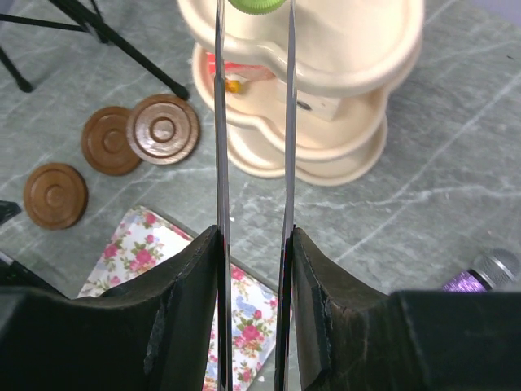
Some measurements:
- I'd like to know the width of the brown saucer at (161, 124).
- about 4.5 in
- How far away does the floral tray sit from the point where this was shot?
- about 19.8 in
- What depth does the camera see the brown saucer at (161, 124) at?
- about 19.4 in
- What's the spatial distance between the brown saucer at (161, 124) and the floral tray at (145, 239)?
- about 7.2 in
